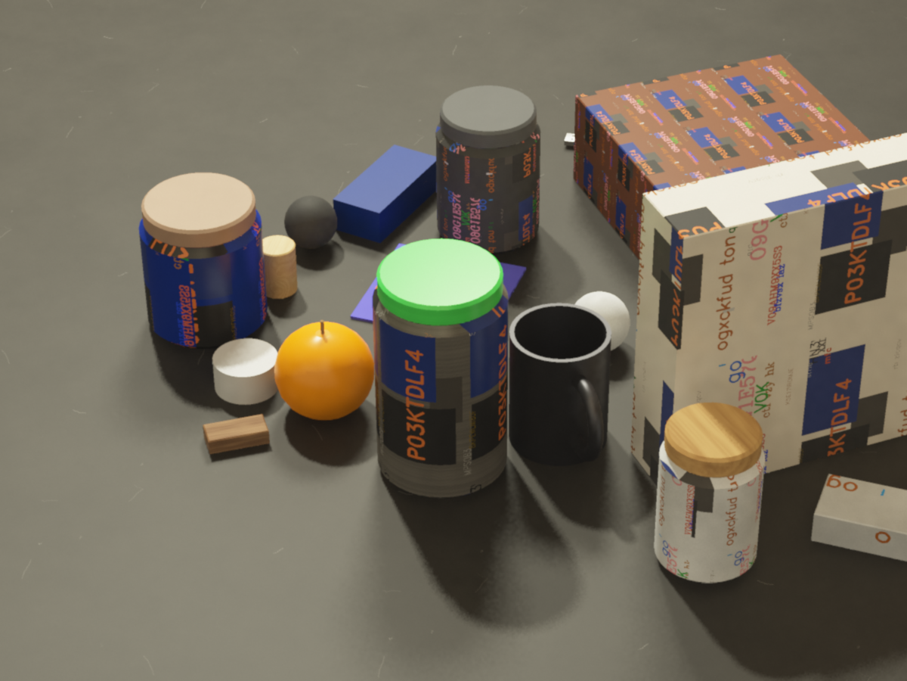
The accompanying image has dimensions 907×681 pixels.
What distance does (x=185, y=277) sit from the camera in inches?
62.82

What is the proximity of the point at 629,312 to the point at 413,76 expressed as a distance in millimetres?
387

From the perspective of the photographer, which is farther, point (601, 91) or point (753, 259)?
point (601, 91)

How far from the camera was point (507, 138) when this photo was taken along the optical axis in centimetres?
167.4

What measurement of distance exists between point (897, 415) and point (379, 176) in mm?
459

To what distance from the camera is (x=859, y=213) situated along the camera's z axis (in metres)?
1.423

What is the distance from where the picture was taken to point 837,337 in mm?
1474

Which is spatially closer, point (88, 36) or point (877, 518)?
point (877, 518)

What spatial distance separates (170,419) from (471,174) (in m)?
0.294

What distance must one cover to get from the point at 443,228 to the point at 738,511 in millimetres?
429

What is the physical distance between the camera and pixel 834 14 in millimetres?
2042

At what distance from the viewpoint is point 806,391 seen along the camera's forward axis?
1.491m

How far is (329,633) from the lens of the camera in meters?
1.397

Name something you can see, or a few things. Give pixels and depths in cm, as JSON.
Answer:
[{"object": "cylinder", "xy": [280, 266], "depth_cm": 167.1}, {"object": "jar", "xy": [488, 168], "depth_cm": 168.2}]

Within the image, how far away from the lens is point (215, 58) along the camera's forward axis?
1985 millimetres

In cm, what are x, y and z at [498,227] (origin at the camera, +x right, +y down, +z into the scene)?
(3.3, -8.4, 171.2)

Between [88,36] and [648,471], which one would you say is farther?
[88,36]

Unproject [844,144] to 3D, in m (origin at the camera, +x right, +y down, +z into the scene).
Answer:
(0.290, -0.145, 1.713)
